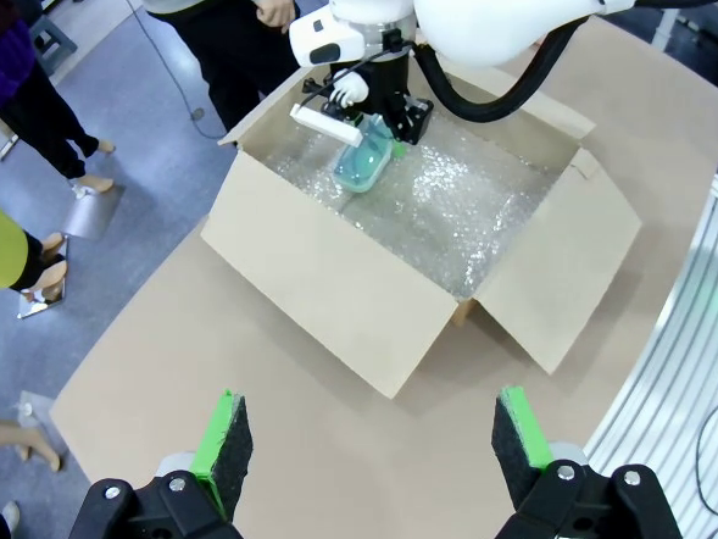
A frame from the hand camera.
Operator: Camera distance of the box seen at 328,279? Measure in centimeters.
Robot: It's 48.4 centimeters away.
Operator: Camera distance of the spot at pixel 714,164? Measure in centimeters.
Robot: It's 54.7 centimeters away.
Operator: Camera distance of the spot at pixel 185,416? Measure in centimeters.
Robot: It's 51.6 centimeters away.
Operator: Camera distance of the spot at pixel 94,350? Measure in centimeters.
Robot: It's 57.3 centimeters away.
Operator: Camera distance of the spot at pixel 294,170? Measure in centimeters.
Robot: It's 62.8 centimeters away.
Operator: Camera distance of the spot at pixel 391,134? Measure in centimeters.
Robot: It's 54.6 centimeters away.
